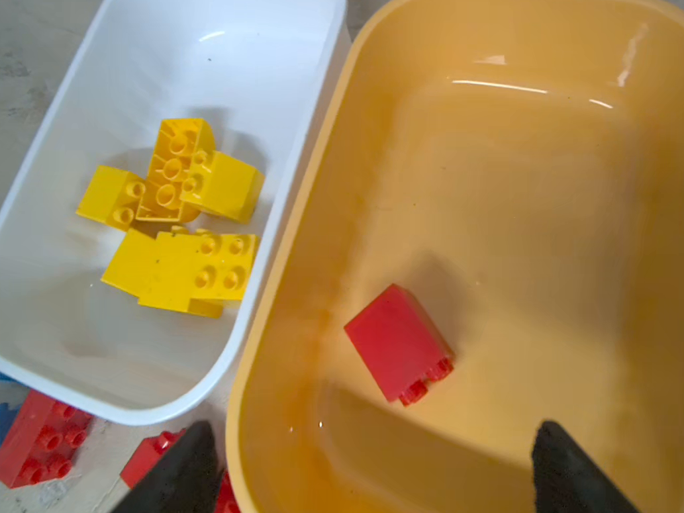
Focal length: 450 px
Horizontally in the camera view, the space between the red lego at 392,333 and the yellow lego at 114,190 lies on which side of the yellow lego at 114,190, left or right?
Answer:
right
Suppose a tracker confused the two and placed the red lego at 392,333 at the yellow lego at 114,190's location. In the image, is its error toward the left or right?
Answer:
left
